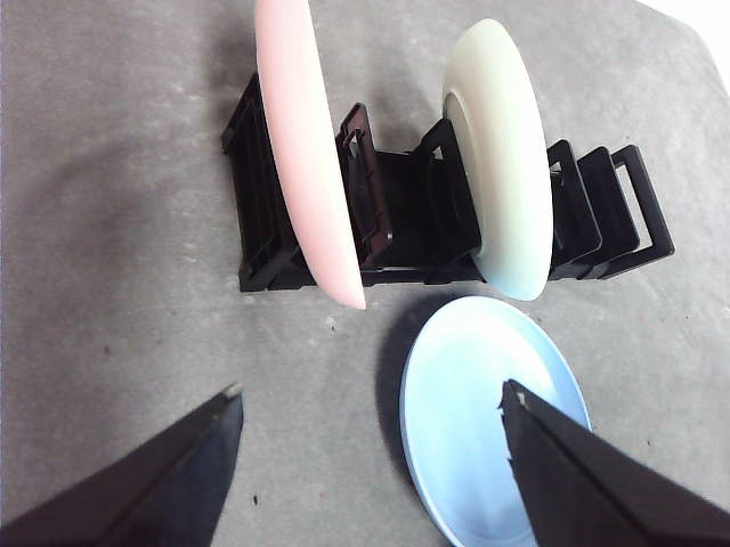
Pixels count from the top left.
Question: Taking the pale green plate @ (502, 158) as the reference, how far behind it is the blue plate @ (485, 422) in depth?
[a] 0.05 metres
[b] 0.08 metres
[c] 0.04 metres
[d] 0.11 metres
Answer: d

Question: Taking the pink plate @ (298, 148) as the reference, how far behind it is point (525, 277) in depth?
[a] 0.18 metres
[b] 0.11 metres
[c] 0.30 metres
Answer: b

Question: Taking the table @ (114, 228) as the reference, how far behind it is point (562, 290) in depth?
[a] 0.30 metres
[b] 0.48 metres
[c] 0.19 metres
Answer: c

Question: Taking point (526, 206) as the reference, how far behind it is point (330, 18) in depth?
[a] 0.27 metres
[b] 0.38 metres
[c] 0.19 metres
[d] 0.55 metres
Answer: c

Question: Depth of the rack @ (400, 204) from the viewer?
[a] 0.24 metres
[b] 0.07 metres
[c] 0.43 metres
[d] 0.13 metres
Answer: c

